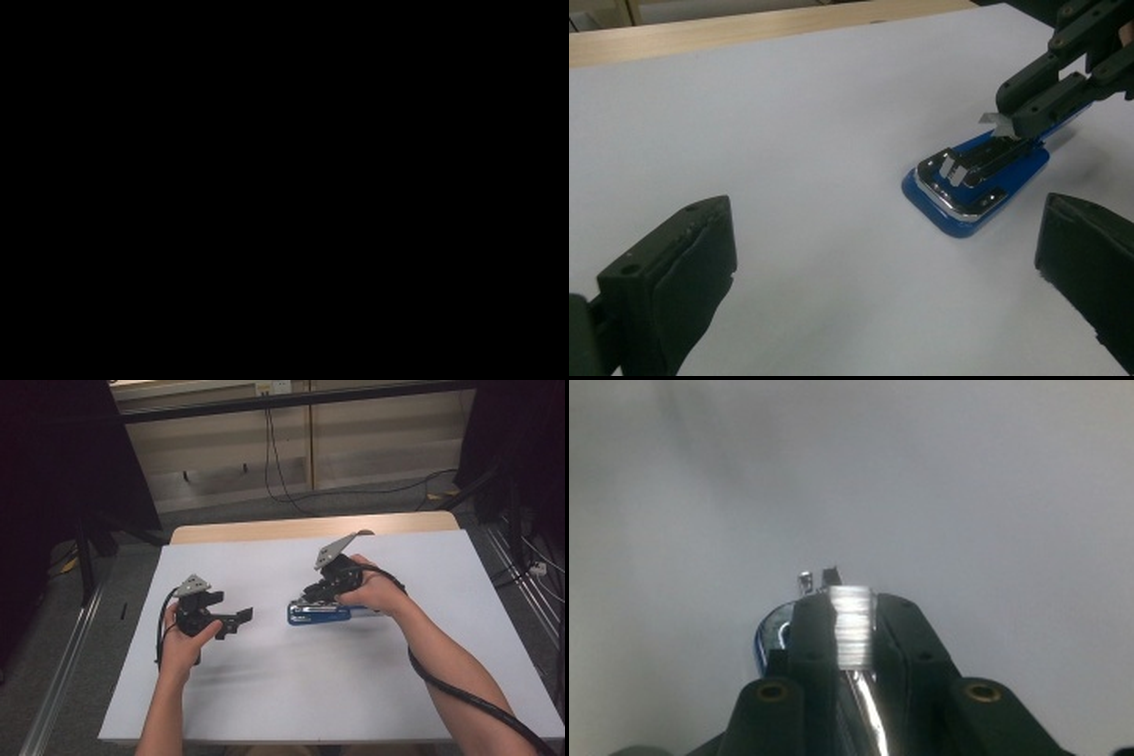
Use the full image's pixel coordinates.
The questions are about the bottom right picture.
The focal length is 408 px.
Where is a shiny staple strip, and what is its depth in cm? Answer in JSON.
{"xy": [850, 624], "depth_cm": 9.6}
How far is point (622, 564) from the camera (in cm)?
19.7
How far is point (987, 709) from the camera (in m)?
0.06
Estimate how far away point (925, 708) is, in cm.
7.4
